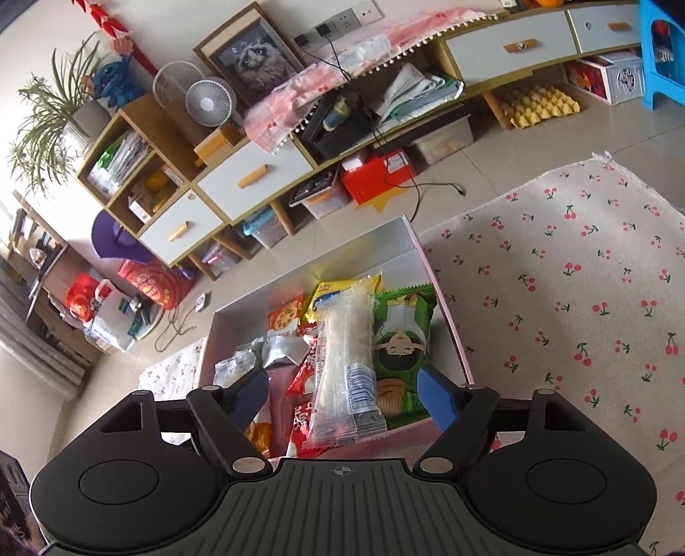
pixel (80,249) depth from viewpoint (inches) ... 56
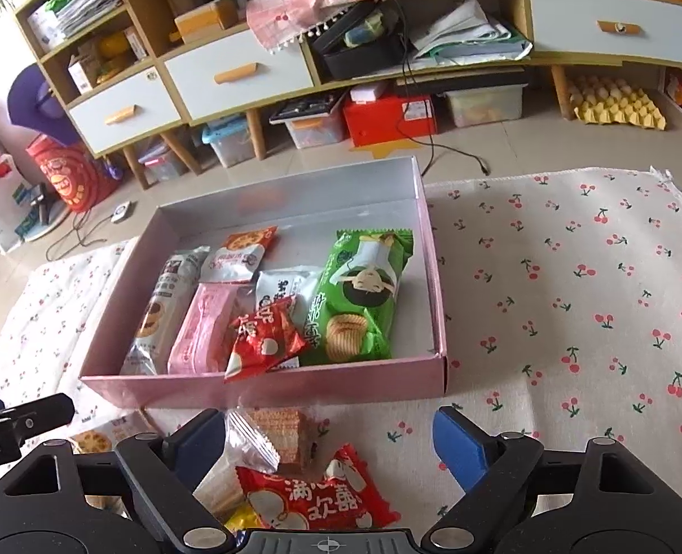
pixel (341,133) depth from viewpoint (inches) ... 44
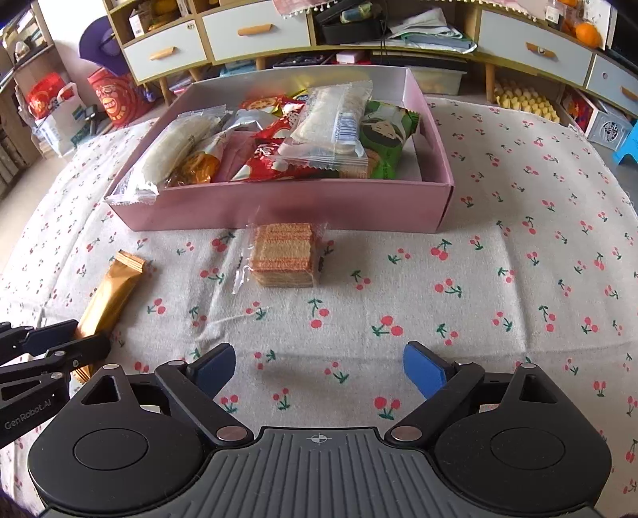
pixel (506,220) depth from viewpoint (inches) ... 8
